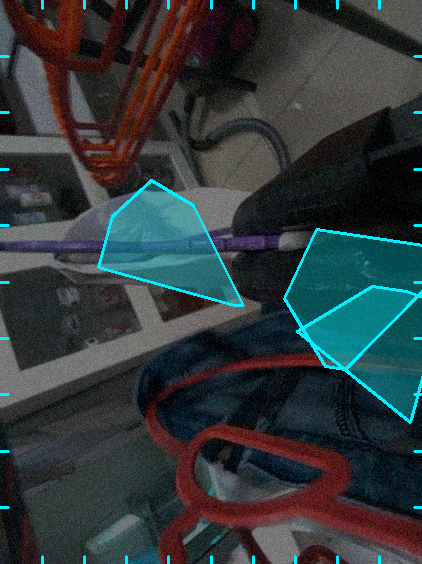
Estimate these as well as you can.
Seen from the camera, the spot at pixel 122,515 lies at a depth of 100.2 centimetres.
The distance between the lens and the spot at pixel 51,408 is 82.1 centimetres.
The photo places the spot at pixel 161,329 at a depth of 85.6 centimetres.
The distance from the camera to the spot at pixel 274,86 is 94.5 centimetres.
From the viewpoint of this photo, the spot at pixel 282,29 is 89.3 centimetres away.
